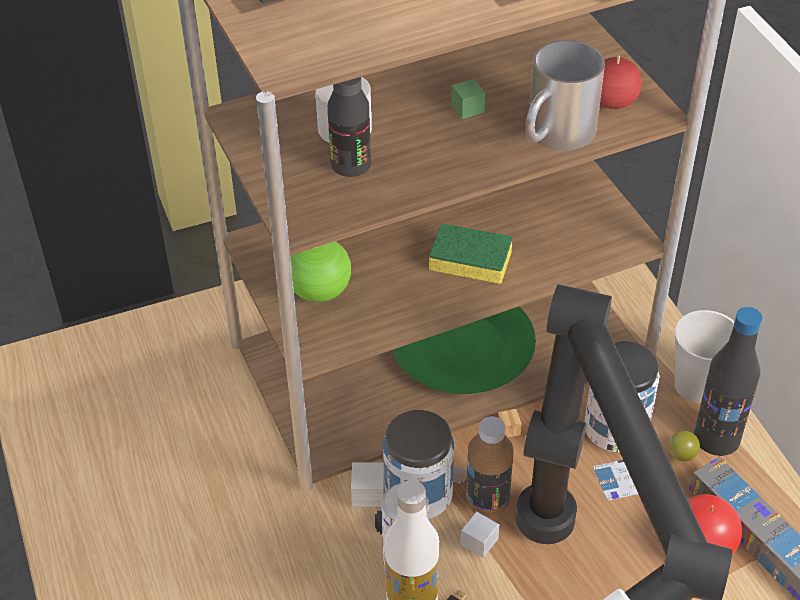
Looking through the camera, the ball near [684, 446] is about 5.5ft away.
The camera sees the block near [479, 534] at a depth of 5.2ft.
The distance of the cube near [468, 98] from the ball near [684, 446] is about 1.7ft.
Along the camera's viewing axis, the point at [329, 475] is 5.5ft out.
Depth-wise, of the point at [647, 58] and the cube near [468, 98], the nearer is the cube near [468, 98].
Between the point at [535, 375] and the point at [773, 427], the one closer to the camera is the point at [535, 375].
